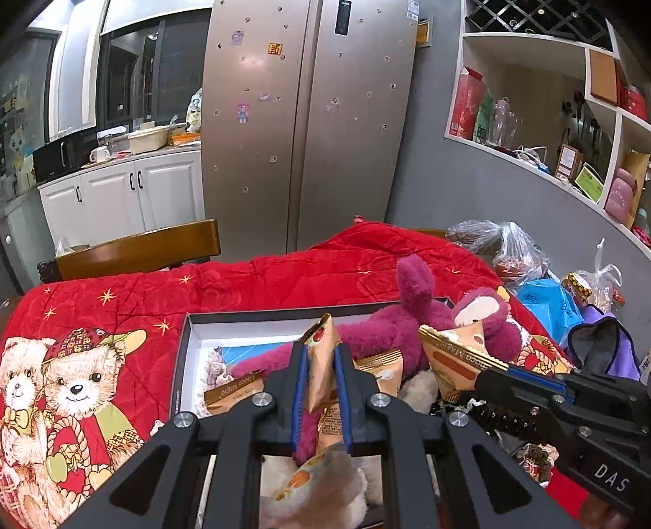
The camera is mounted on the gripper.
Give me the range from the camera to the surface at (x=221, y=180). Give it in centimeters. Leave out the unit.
98.7
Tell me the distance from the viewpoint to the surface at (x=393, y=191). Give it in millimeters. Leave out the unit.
1309
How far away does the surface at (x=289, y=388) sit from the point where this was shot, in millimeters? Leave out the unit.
83
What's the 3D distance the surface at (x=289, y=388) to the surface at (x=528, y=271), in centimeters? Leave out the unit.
54.9
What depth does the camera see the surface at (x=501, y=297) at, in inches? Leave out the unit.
8.8
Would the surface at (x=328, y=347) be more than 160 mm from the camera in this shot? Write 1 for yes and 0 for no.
0
